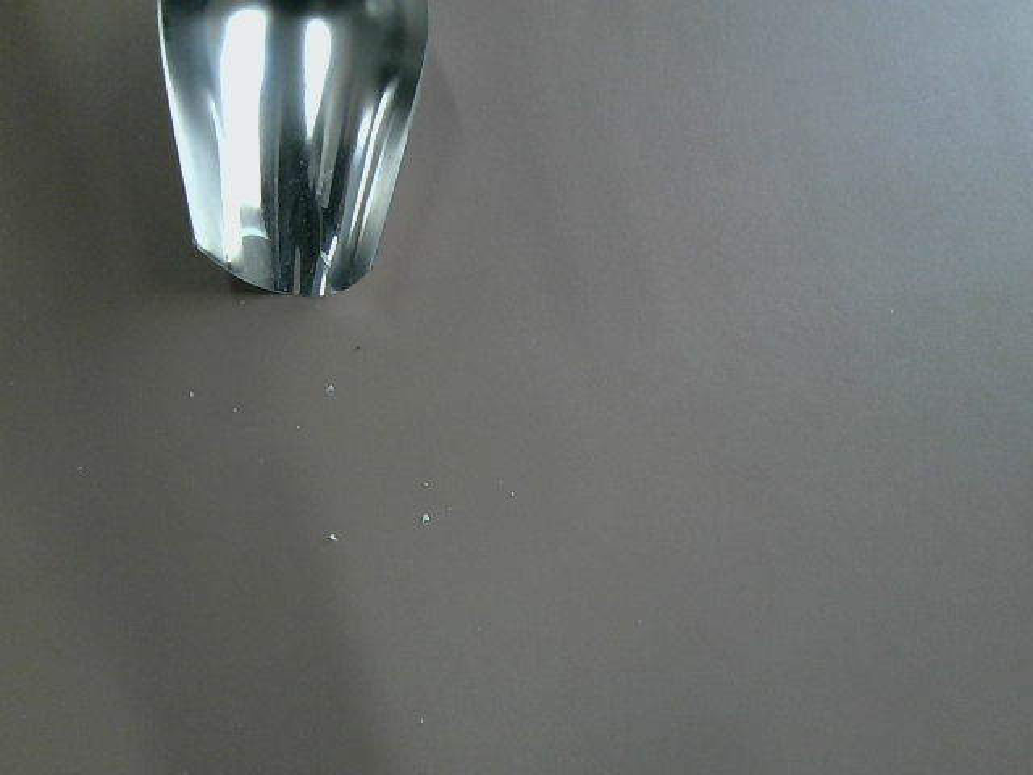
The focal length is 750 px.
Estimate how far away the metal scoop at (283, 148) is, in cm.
27.3
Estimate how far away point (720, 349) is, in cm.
32.2
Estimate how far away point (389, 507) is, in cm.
31.5
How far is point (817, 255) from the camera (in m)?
0.324
